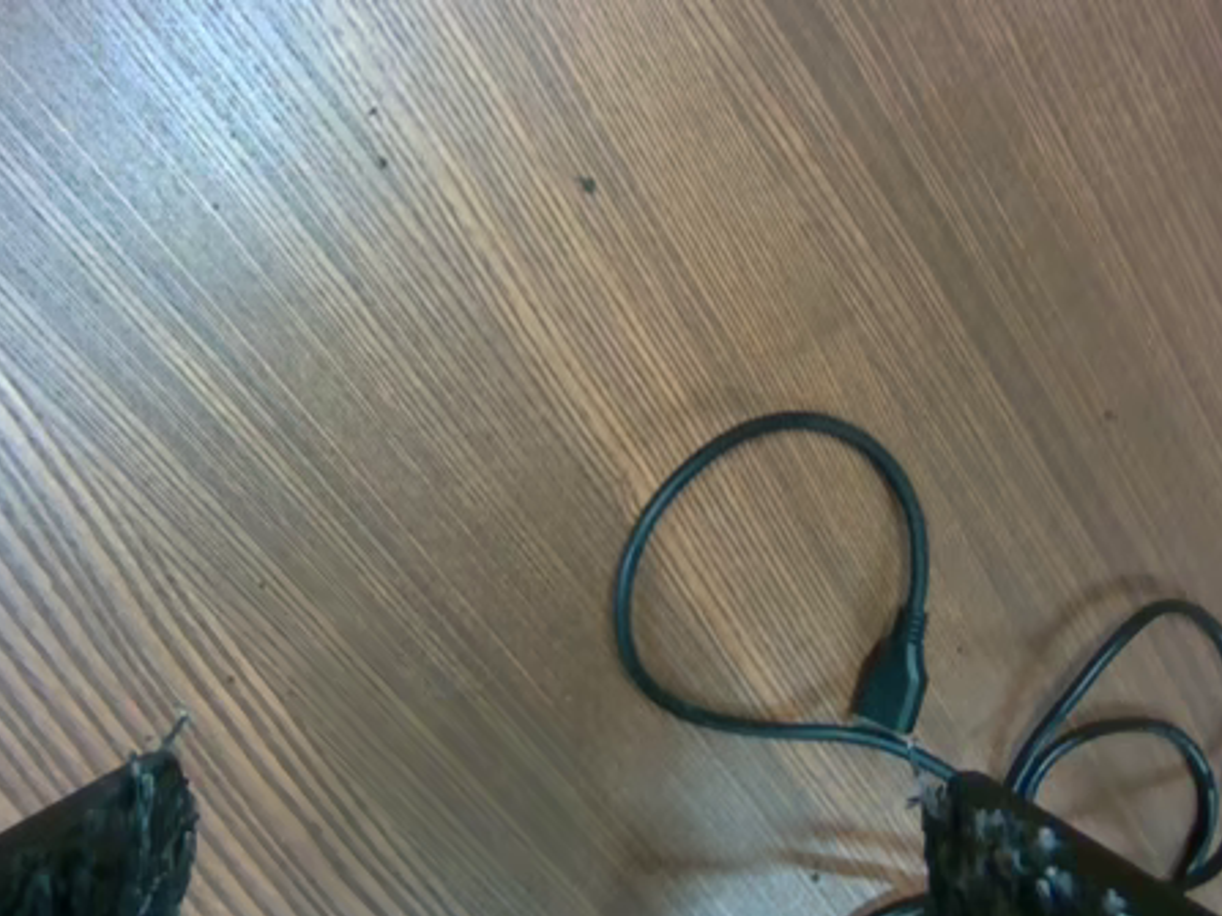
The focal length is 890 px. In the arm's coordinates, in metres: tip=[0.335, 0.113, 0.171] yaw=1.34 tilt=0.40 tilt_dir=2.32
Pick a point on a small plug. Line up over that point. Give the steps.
Small plug: pixel (892, 679)
Going straight down, the gripper lands at: (433, 529)
Gap right in the image ≈ 0.164 m
Gap up in the image ≈ -0.059 m
Image right, in the arm's axes = (cos(yaw), sin(yaw)) = (cos(1.34), sin(1.34)) = (0.229, 0.973)
Image up, in the arm's axes = (-sin(yaw), cos(yaw)) = (-0.973, 0.229)
Move = gap right × image right + gap up × image up = 0.164 × (0.229, 0.973) + (-0.059) × (-0.973, 0.229) = (0.095, 0.146) m
Goal = tip + move = (0.335, 0.113) + (0.095, 0.146) = (0.430, 0.259) m
Length of the move = √(0.095² + 0.146²) = 0.174 m
Lined up to begin with (within 0.02 m)? 0.174 ≥ 0.02, so no
